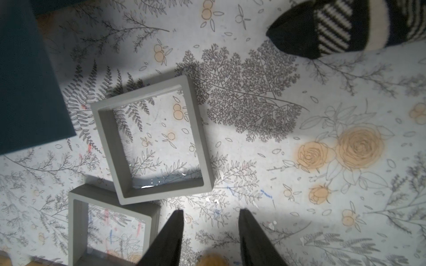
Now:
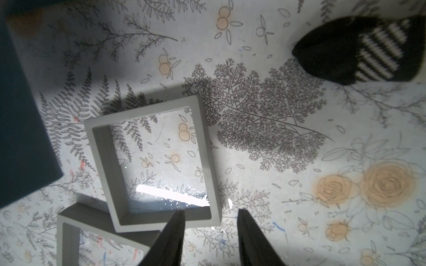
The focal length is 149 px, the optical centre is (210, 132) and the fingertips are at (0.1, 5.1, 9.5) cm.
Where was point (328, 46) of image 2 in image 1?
[292, 23]
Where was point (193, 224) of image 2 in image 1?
[188, 192]
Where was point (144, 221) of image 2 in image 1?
[145, 193]
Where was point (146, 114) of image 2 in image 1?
[144, 95]
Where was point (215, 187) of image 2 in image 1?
[207, 160]
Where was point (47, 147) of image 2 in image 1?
[63, 112]
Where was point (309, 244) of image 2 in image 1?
[294, 209]
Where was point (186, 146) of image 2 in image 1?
[180, 124]
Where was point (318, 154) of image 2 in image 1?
[296, 123]
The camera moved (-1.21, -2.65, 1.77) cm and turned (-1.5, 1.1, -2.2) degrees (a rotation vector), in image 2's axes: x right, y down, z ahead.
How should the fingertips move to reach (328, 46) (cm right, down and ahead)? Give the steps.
Match in image 1: (292, 23)
Lens distortion: small
With the camera's turn undone = (292, 23) rotated by (1.5, -1.1, 2.2) degrees = (294, 21)
Shift in x = 294 − 328 = -34 px
Pixels from centre = 294 − 210 = 84 px
Depth = (focal length × move right − pixels from centre × move ahead) / shift = (149 × (-1.21) − 84 × 1.77) / (-34) = (-180.29 − 148.68) / (-34) = -328.97 / (-34) = 9.7 cm
Right of the camera ≈ 7.7 cm
Down from the camera ≈ -5.3 cm
From the fingertips = (right, down, depth) − fingertips = (7.7, -5.3, 9.7) − (0.1, 5.1, 9.5) = (7.6, -10.4, 0.2) cm
If I closed now, would that point be between the fingertips? no
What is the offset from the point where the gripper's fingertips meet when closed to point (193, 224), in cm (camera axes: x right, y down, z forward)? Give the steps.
Match in image 1: (188, 192)
Lens distortion: small
With the camera's turn undone = (188, 192) rotated by (1.5, -1.1, 2.2) degrees = (183, 187)
Shift in y = 187 − 224 = -37 px
Pixels from centre = 187 − 132 = 55 px
Depth = (focal length × move down − pixels from centre × move ahead) / shift = (149 × (-2.65) − 55 × 1.77) / (-37) = (-394.85 − 97.35) / (-37) = -492.2 / (-37) = 13.3 cm
Right of the camera ≈ -1.6 cm
Down from the camera ≈ 7.7 cm
From the fingertips = (right, down, depth) − fingertips = (-1.6, 7.7, 13.3) − (0.1, 5.1, 9.5) = (-1.7, 2.6, 3.8) cm
If I closed now, would that point be between the fingertips? no
